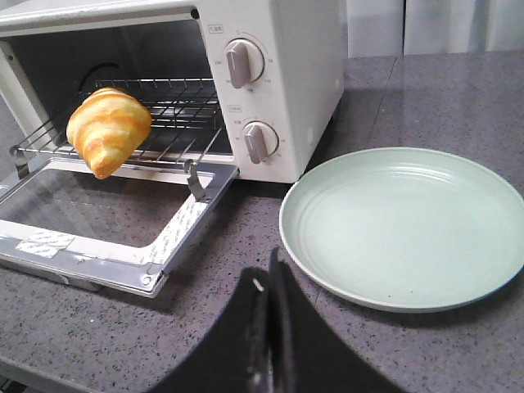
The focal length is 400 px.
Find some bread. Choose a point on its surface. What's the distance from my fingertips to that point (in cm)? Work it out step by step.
Where the fingertips would meet: at (269, 297), depth: about 11.7 cm
Bread: at (110, 124), depth: about 37.9 cm
Forward = object depth - fingertip depth = 37.9 - 11.7 = 26.2 cm
Right of the fingertips: about -14.3 cm
Down from the fingertips: about -9.0 cm
Total distance = sqrt(forward^2 + right^2 + down^2) = sqrt(26.2^2 + (-14.3)^2 + (-9.0)^2) = 31.2 cm
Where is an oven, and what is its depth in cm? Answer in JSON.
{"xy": [237, 79], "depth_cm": 32.5}
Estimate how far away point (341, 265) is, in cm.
32.9
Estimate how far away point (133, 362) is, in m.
0.296
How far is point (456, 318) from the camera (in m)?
0.280
